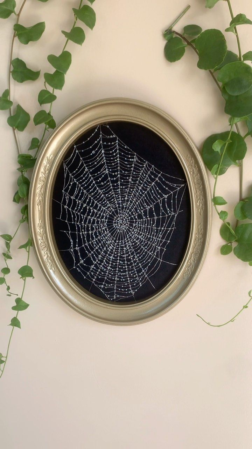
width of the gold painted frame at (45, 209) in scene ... 228 millimetres
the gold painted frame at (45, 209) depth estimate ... 546 millimetres
